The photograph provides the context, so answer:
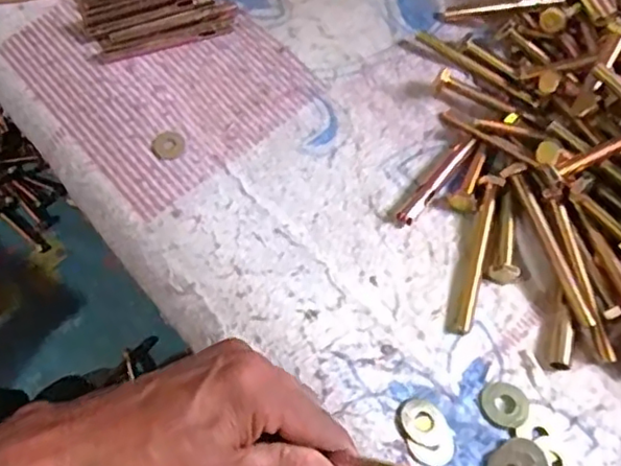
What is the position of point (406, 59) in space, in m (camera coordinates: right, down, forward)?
(0.073, -0.136, 0.483)

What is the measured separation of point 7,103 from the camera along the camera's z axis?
447 millimetres

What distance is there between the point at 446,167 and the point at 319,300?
130mm

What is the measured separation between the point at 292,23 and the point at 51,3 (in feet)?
0.641

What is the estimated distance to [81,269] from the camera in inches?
35.15

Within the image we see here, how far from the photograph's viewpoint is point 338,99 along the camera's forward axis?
1.507 feet

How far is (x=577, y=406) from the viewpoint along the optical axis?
386 millimetres

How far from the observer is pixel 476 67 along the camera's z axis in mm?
477

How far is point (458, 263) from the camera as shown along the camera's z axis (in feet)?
1.358

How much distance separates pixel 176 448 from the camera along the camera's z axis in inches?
10.10

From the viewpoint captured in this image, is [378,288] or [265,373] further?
[378,288]

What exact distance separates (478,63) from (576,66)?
69mm

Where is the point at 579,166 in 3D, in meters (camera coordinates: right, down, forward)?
(0.162, -0.043, 0.403)

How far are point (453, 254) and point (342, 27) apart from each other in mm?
197

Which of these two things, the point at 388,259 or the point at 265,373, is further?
the point at 388,259

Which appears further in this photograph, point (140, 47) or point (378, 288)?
point (140, 47)

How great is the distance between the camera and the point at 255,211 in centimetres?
41.2

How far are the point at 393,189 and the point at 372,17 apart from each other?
0.510 feet

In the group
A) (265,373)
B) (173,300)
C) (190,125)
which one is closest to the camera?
(265,373)

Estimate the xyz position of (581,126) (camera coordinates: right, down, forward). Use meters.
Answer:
(0.174, -0.072, 0.428)

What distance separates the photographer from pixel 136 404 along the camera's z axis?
266 mm

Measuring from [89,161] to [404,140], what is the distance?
224 mm

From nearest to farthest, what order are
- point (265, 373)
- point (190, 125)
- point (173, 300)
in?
1. point (265, 373)
2. point (173, 300)
3. point (190, 125)
